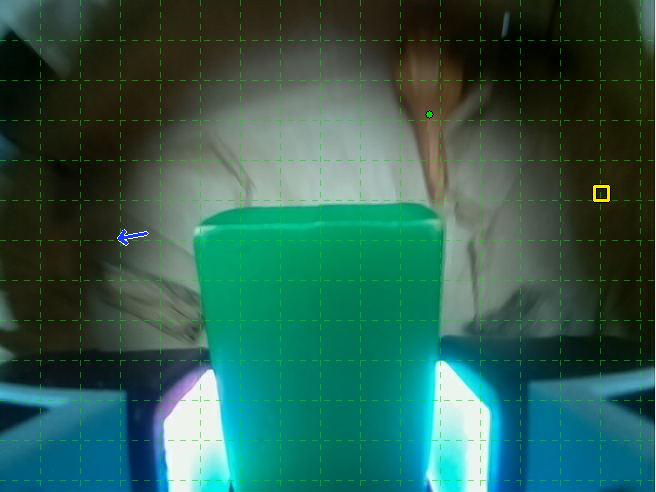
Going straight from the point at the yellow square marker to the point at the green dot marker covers 9.1 centimetres.
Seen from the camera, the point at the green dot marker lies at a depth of 15.8 centimetres.
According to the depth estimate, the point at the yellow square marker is 15.1 centimetres from the camera.
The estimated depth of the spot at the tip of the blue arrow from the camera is 16.7 centimetres.
